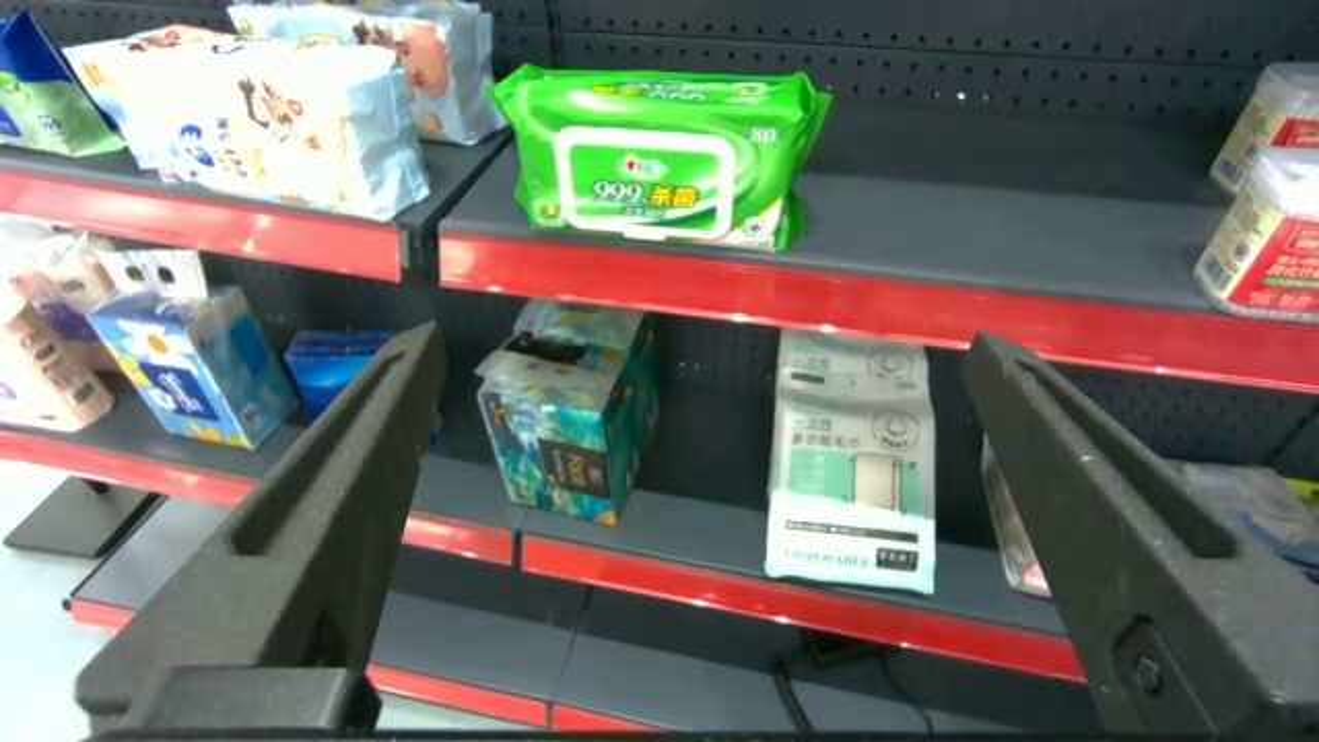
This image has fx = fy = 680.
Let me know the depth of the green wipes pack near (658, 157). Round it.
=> That's 42 centimeters.
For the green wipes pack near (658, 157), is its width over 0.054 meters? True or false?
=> true
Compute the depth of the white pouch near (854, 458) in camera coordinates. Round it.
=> 71 centimeters from the camera.
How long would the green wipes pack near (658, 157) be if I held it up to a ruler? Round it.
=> Maybe 18 centimeters.
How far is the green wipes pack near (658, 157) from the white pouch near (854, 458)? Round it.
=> Just about 42 centimeters.
